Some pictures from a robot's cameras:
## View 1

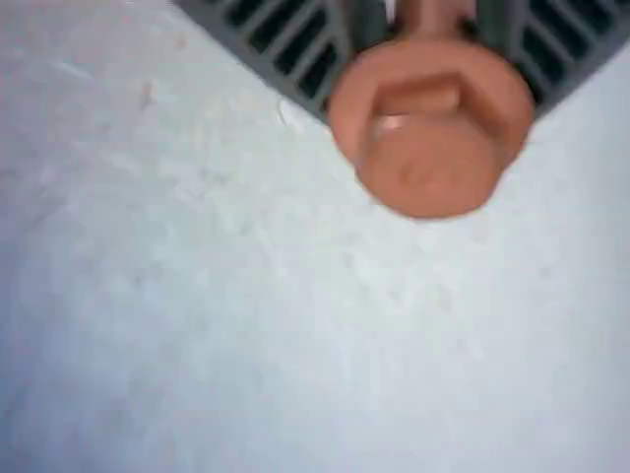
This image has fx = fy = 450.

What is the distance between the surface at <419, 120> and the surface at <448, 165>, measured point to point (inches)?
0.4 inches
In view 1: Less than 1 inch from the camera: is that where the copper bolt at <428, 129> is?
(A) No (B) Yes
(A) No
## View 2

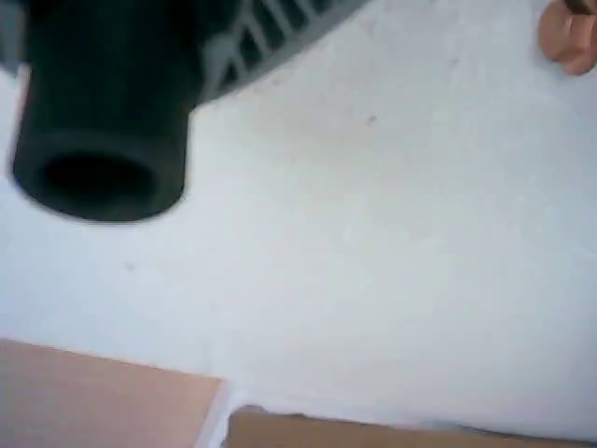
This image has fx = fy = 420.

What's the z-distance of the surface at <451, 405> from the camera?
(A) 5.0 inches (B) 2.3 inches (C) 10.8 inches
(C) 10.8 inches
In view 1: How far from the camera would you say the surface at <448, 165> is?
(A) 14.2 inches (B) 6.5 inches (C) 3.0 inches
(C) 3.0 inches
